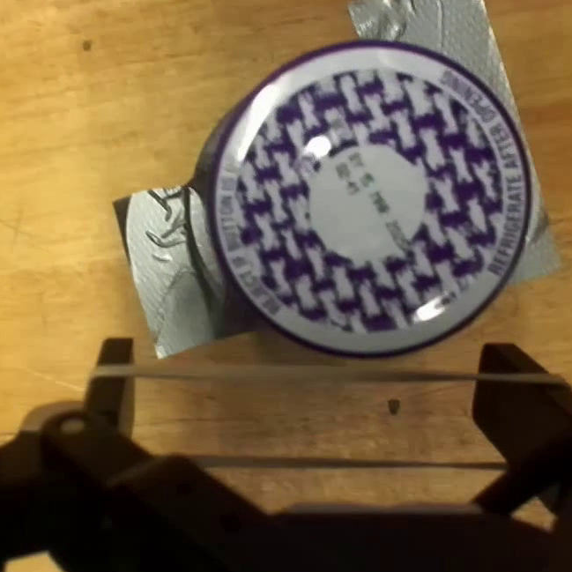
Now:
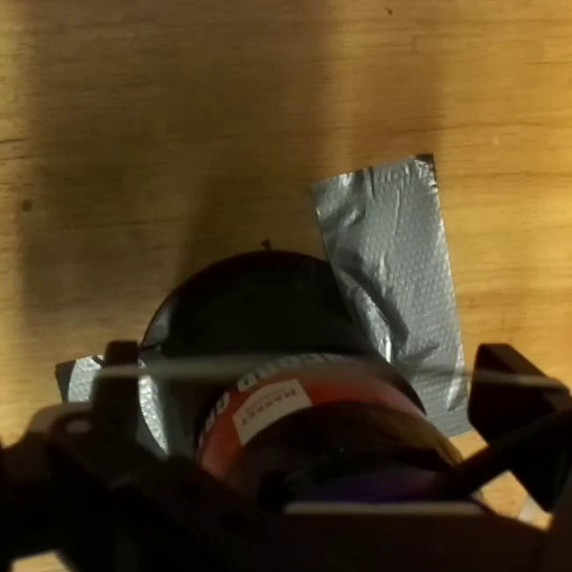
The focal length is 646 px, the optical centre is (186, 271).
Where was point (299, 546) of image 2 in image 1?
on the gripper
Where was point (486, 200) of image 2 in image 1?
[539, 3]
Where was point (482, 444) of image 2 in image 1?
out of view
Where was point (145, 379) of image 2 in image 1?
[198, 208]
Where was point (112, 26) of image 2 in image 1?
out of view
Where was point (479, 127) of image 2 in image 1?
out of view
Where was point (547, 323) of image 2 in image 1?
out of view
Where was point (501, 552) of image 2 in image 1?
on the gripper
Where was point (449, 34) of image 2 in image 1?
out of view
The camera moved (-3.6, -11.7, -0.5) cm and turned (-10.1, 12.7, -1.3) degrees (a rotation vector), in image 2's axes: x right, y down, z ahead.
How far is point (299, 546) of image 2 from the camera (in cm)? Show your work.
Same point in image 1: it moves with the camera, so can't triangulate
Depth by eye ≈ 7.9 cm
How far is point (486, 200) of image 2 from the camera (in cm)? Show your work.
Same point in image 1: (539, 3)
Lens distortion: small
With the camera's turn undone = (539, 3) rotated by (10.1, -12.7, 1.3) degrees = (399, -102)
Disparity in y = -102 - 200 = -302 px
Pixels from centre = -102 - 271 = -373 px
Depth = (focal length × move down - pixels from centre × move ahead) / disparity = (646 × (-11.7) - (-373) × (-0.5)) / (-302) = (-7558.2 - 186.5) / (-302) = -7744.7 / (-302) = 25.6 cm
